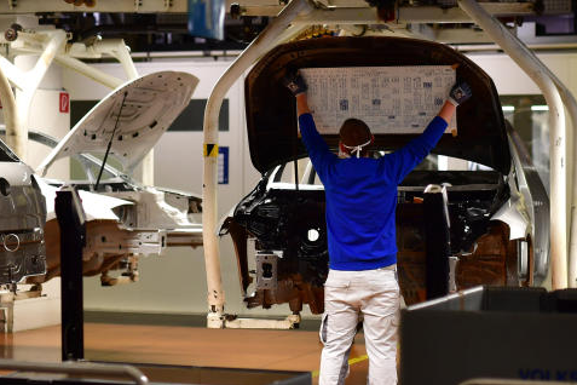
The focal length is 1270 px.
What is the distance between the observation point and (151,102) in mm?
10358

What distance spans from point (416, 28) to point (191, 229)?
107 inches

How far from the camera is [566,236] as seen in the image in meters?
9.45

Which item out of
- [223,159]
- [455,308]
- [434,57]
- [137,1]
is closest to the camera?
[455,308]

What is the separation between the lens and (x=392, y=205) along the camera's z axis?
737cm

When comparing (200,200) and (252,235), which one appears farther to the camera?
(200,200)

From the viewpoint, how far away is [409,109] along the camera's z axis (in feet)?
25.8

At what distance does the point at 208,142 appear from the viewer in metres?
9.02

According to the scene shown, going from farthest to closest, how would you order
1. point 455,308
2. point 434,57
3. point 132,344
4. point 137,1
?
point 132,344 > point 137,1 > point 434,57 > point 455,308

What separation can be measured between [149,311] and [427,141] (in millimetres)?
7894

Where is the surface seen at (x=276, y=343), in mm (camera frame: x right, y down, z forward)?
(-109, 1413, 12049)

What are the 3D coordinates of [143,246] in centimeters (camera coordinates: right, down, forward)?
(-123, 45, 1087)

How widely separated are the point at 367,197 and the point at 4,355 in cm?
534

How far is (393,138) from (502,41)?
1.35 meters

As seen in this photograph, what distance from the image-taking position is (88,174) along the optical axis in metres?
11.8

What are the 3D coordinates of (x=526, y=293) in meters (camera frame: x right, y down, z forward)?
(0.71, 0.30, 3.74)

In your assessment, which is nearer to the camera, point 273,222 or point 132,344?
point 273,222

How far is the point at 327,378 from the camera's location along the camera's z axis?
24.9 ft

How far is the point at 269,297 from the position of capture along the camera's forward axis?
8471 millimetres

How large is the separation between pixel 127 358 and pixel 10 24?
9.96 ft

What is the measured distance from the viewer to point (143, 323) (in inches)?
548

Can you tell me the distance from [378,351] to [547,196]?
2913mm

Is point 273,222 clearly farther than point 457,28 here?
No
